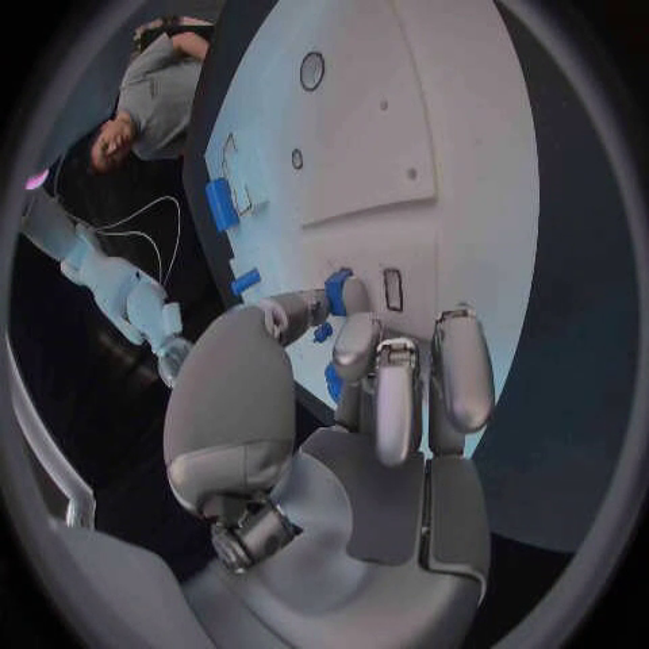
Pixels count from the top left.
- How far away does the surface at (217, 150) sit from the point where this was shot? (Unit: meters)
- 0.192 metres
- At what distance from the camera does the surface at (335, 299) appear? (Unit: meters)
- 0.128 metres
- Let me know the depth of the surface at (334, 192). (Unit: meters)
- 0.108 metres
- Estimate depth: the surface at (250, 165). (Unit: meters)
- 0.145 metres
